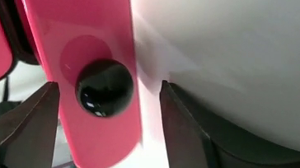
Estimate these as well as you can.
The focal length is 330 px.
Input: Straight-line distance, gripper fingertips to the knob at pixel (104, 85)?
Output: about 0.1 in
